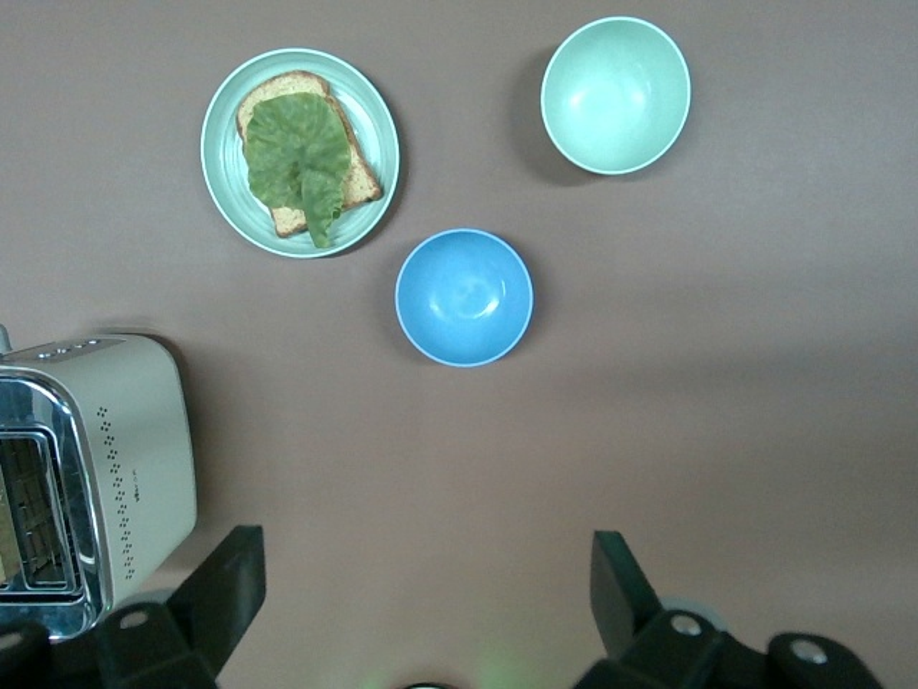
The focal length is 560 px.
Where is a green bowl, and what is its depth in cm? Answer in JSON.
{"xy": [617, 85], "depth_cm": 54.0}
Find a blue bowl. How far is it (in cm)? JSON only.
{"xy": [464, 286], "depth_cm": 58.9}
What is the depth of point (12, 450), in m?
0.462
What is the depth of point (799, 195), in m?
0.566
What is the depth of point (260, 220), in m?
0.579
